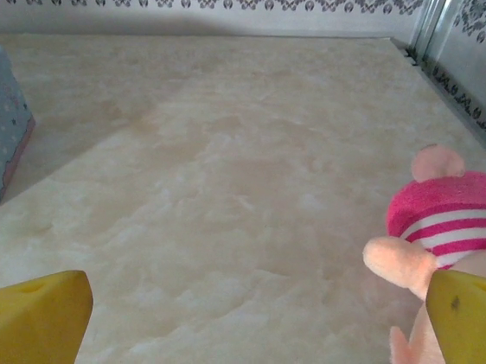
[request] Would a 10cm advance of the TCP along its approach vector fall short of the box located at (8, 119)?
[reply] Yes.
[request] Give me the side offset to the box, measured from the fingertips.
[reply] 20.5cm left, approximately.
